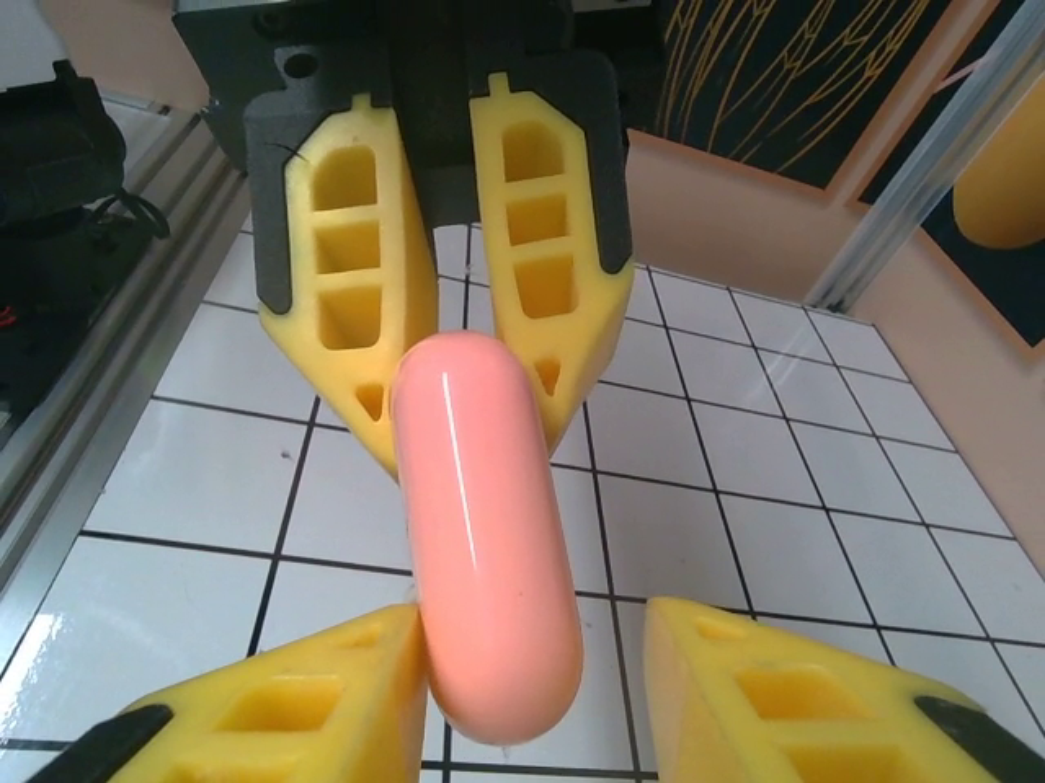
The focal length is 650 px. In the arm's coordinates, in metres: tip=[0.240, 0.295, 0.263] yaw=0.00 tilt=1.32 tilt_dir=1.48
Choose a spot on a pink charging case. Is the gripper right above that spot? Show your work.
Pink charging case: pixel (482, 539)
Spot straight below the gripper: (536, 636)
Offset right in the image ≈ -0.013 m
Offset up in the image ≈ 0.003 m
Image right, in the arm's axes = (cos(yaw), sin(yaw)) = (cos(0.00), sin(0.00)) = (1.000, 0.000)
Image up, in the arm's axes = (-sin(yaw), cos(yaw)) = (0.000, 1.000)
Move = offset right × image right + offset up × image up = -0.013 × (1.000, 0.000) + 0.003 × (0.000, 1.000) = (-0.013, 0.003) m
Target = tip + move = (0.240, 0.295) + (-0.013, 0.003) = (0.227, 0.298) m
Distance to move = √((-0.013)² + 0.003²) = 0.013 m
Lined up (within 0.02 m)? 0.013 < 0.02, so yes
